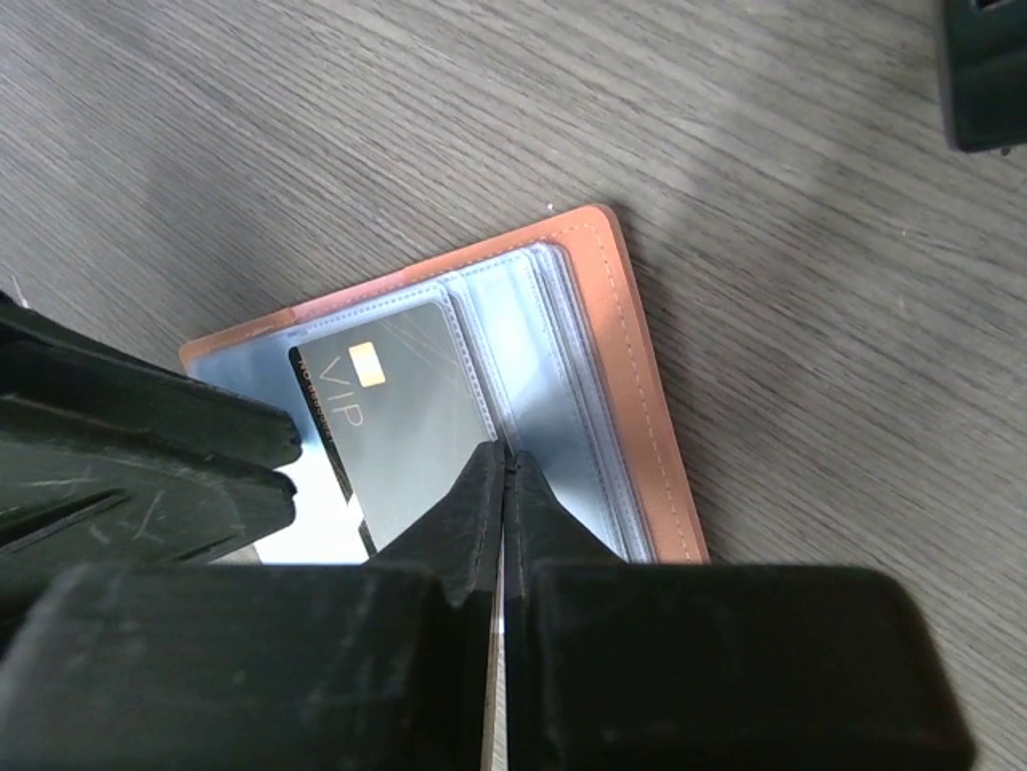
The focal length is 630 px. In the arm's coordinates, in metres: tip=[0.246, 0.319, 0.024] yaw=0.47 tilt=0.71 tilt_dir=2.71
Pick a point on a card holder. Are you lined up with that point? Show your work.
Card holder: pixel (578, 402)
Going straight down, the gripper lands at: (525, 444)
Error right in the picture: about 0.018 m
Error up in the picture: about 0.018 m
Picture right, in the arm's axes = (cos(yaw), sin(yaw)) = (cos(0.47), sin(0.47)) = (0.892, 0.453)
Picture up, in the arm's axes = (-sin(yaw), cos(yaw)) = (-0.453, 0.892)
Move = error right * picture right + error up * picture up = 0.018 * (0.892, 0.453) + 0.018 * (-0.453, 0.892) = (0.008, 0.024) m
Target = tip + move = (0.246, 0.319) + (0.008, 0.024) = (0.254, 0.343) m
Length of the move = sqrt(0.008^2 + 0.024^2) = 0.025 m
Lined up (within 0.02 m)? 0.025 >= 0.02, so no
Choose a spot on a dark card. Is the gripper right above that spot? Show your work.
Dark card: pixel (401, 418)
Going straight down, the gripper lands at: (525, 444)
Error right in the picture: about -0.030 m
Error up in the picture: about 0.004 m
Picture right, in the arm's axes = (cos(yaw), sin(yaw)) = (cos(0.47), sin(0.47)) = (0.892, 0.453)
Picture up, in the arm's axes = (-sin(yaw), cos(yaw)) = (-0.453, 0.892)
Move = error right * picture right + error up * picture up = -0.030 * (0.892, 0.453) + 0.004 * (-0.453, 0.892) = (-0.029, -0.010) m
Target = tip + move = (0.246, 0.319) + (-0.029, -0.010) = (0.217, 0.309) m
Length of the move = sqrt((-0.029)^2 + (-0.010)^2) = 0.031 m
Lined up (within 0.02 m)? 0.031 >= 0.02, so no
